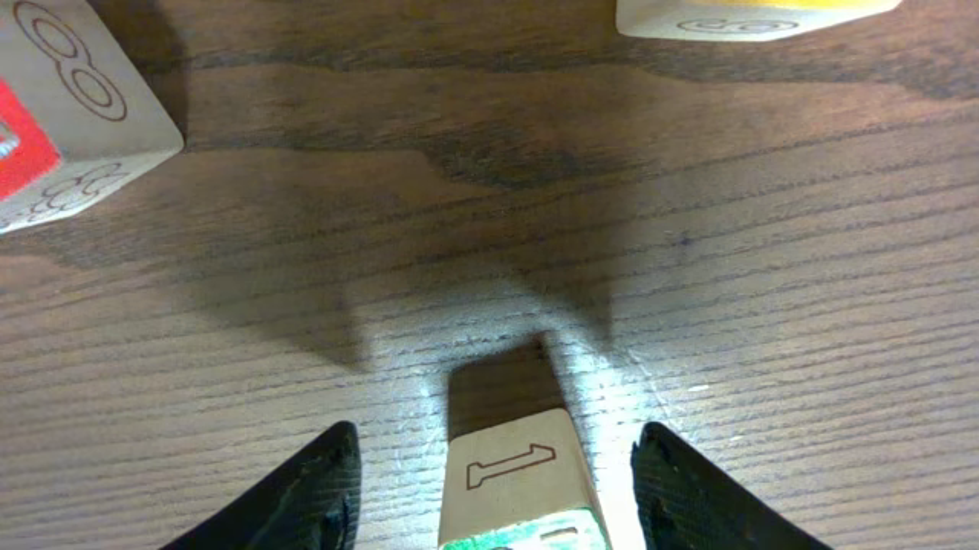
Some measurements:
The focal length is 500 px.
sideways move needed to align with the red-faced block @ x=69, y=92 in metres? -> Left: 0.061 m.
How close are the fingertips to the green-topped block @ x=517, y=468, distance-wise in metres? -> Approximately 0.008 m.
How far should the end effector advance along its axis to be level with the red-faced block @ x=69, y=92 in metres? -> Approximately 0.006 m.
